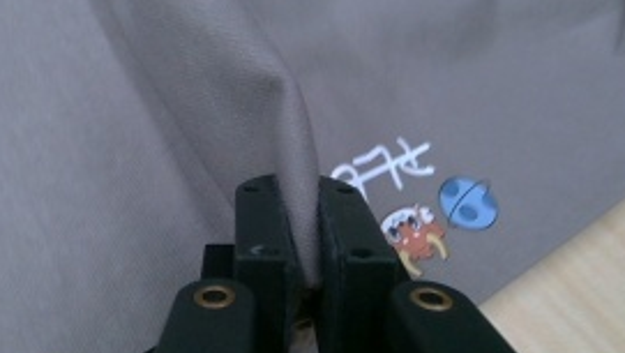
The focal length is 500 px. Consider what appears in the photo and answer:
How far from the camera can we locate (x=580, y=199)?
17.6 centimetres

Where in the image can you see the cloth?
(217, 86)

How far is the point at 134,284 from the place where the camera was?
117 mm

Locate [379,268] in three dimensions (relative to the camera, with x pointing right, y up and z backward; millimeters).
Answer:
(10, -14, -75)

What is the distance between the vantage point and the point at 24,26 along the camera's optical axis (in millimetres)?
157

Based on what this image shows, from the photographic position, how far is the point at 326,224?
88 millimetres

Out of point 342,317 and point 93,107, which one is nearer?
point 342,317

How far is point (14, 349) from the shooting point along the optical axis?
0.10 m

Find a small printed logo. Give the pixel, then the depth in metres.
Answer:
[418, 236], 0.147 metres

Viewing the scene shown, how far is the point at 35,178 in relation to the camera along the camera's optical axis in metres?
0.13

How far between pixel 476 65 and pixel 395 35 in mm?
32

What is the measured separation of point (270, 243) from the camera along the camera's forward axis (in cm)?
7.8

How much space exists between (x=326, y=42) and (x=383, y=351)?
126 millimetres

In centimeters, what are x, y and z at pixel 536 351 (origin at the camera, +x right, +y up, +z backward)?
(6.3, -5.0, -15.2)

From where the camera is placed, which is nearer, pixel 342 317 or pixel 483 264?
pixel 342 317

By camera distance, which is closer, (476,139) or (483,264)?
(483,264)

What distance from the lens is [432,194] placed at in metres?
0.16

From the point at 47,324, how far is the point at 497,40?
18.0 cm

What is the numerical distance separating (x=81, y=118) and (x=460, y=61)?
0.13m
